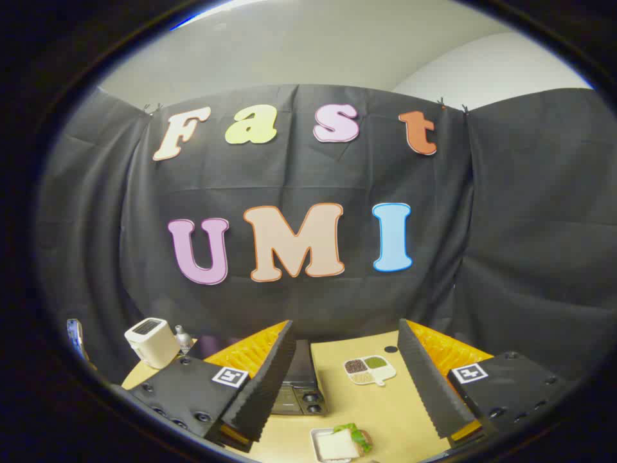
Can you tell if pixel (402, 142) is closer to the camera than pixel (361, 374)?
A. Yes
B. No

B

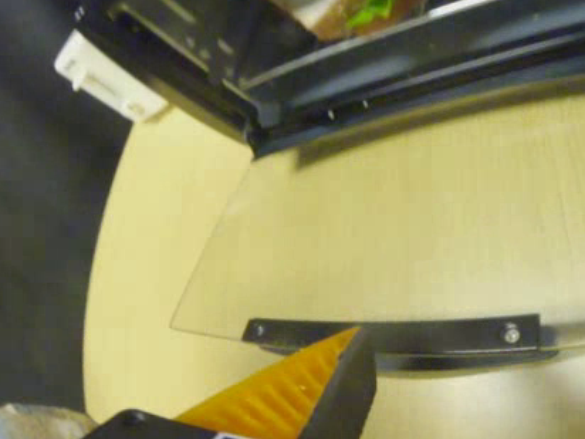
Can you tell if pixel (565, 259) is closer to the camera than pixel (176, 311)?
A. Yes
B. No

A

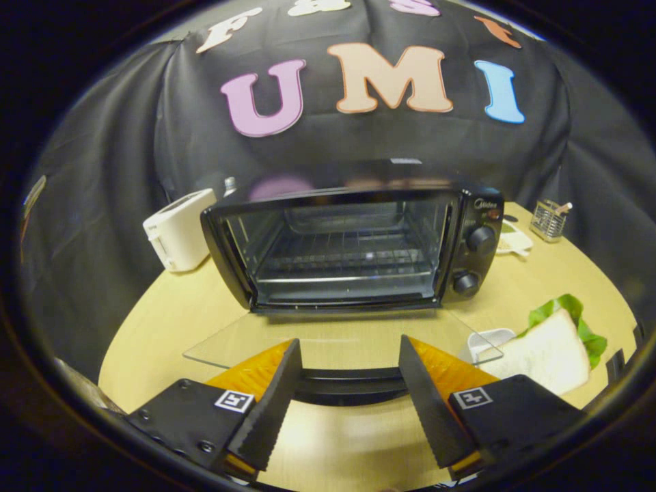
Can you tell if pixel (178, 354) is closer to the camera than the small white dish at pixel (485, 342)?
A. Yes
B. No

B

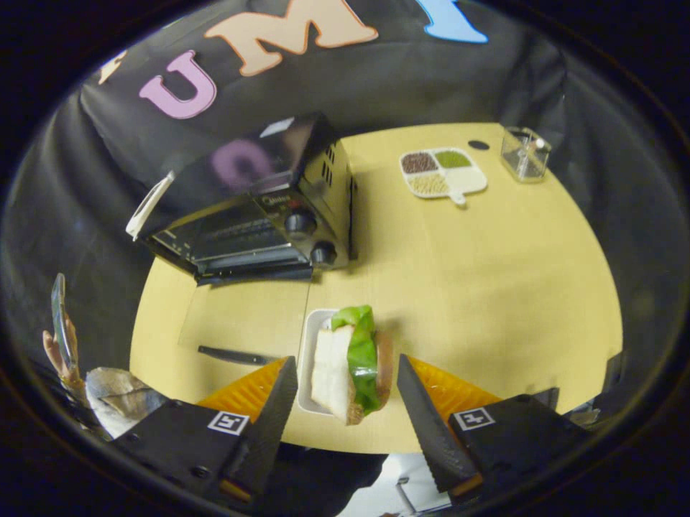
Can you tell if the yellow tabletop at pixel (495, 287) is closer to the camera than the divided dish at pixel (443, 174)?
A. Yes
B. No

A

